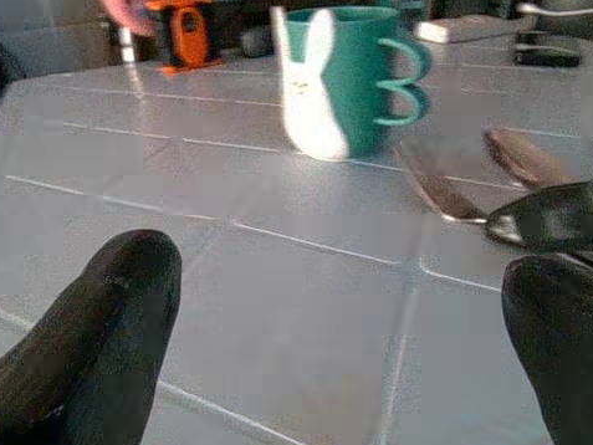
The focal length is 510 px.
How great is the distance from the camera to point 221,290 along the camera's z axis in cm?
23.0

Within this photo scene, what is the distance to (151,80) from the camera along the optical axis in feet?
1.989

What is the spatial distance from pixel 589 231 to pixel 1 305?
10.19 inches

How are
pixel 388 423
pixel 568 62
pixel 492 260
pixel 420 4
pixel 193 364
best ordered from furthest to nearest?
pixel 420 4 > pixel 568 62 > pixel 492 260 > pixel 193 364 > pixel 388 423

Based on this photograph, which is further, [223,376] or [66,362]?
[223,376]

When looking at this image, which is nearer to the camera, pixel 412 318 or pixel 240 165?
pixel 412 318

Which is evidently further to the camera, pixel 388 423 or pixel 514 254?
pixel 514 254

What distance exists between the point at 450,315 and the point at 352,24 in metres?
0.176

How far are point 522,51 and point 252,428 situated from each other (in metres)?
0.566

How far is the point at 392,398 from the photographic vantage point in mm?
170

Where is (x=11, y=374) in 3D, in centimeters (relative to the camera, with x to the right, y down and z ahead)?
(-3.5, 1.9, 6.2)

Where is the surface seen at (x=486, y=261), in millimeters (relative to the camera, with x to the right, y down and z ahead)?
(89, 18, 233)

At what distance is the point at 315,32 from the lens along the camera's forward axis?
297 millimetres

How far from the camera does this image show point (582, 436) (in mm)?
73

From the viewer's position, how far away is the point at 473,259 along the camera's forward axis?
0.236 meters

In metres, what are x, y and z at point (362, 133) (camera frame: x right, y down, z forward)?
(0.042, -0.057, 0.326)

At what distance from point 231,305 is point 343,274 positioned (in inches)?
2.10

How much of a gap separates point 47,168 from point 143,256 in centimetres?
33.7

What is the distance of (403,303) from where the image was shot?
21.2 cm

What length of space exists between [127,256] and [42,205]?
27.3cm

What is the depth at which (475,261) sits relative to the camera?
23.4cm

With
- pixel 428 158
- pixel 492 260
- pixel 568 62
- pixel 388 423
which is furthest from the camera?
pixel 568 62

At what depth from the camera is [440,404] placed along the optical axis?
0.166m
